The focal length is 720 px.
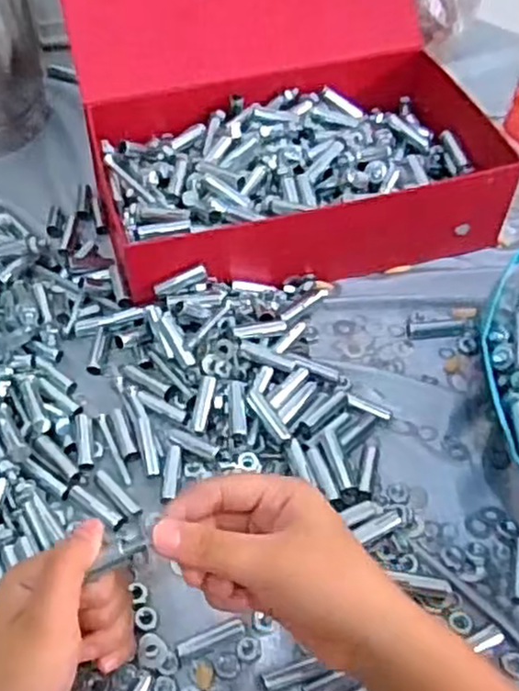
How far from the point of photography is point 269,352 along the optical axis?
19.50 inches

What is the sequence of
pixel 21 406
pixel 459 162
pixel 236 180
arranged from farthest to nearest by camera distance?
pixel 459 162 > pixel 236 180 > pixel 21 406

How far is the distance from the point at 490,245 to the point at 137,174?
28.4cm

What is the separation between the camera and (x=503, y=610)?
41.2 centimetres

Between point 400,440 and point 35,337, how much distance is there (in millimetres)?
265

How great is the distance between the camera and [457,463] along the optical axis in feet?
1.560

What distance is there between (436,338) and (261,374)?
14.1cm

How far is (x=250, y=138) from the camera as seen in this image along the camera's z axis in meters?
0.590

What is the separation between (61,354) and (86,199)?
7.03 inches

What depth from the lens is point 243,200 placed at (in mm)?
552

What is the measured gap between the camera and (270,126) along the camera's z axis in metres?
0.588

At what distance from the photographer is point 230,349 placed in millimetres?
501

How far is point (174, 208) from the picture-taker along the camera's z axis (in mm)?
550

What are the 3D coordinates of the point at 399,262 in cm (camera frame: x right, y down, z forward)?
(10.6, -6.3, 58.6)

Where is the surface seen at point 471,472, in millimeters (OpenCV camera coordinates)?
(133, 82, 472)

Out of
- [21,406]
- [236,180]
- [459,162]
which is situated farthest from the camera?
[459,162]

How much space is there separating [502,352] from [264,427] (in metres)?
0.149

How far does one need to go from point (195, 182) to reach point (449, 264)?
21.2 centimetres

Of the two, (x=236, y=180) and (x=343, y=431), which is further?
(x=236, y=180)

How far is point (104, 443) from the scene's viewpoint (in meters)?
0.468

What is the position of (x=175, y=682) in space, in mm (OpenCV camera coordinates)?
(-46, 182, 374)

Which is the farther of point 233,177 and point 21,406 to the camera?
point 233,177
